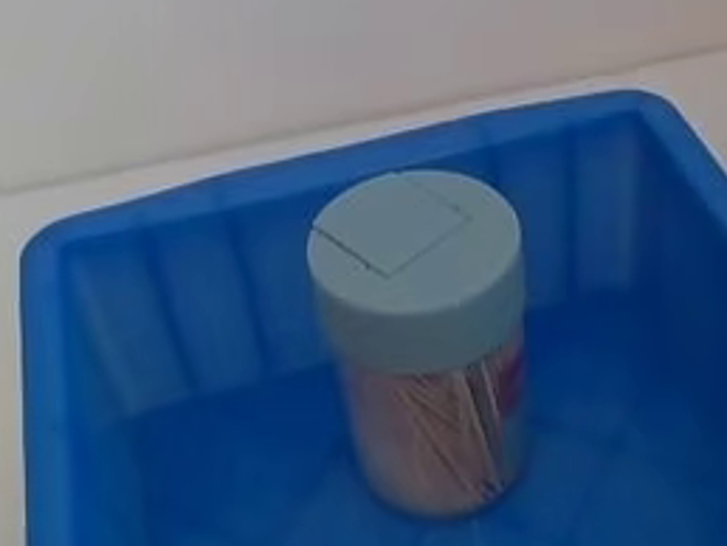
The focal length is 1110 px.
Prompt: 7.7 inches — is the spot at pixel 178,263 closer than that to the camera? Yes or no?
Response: no

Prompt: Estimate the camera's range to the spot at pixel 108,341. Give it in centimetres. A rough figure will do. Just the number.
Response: 30

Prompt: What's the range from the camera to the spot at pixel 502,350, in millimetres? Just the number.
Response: 250

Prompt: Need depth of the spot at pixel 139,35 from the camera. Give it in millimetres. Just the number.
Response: 381

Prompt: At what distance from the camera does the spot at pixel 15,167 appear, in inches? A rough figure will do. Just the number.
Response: 16

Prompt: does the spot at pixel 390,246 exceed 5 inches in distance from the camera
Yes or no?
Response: yes

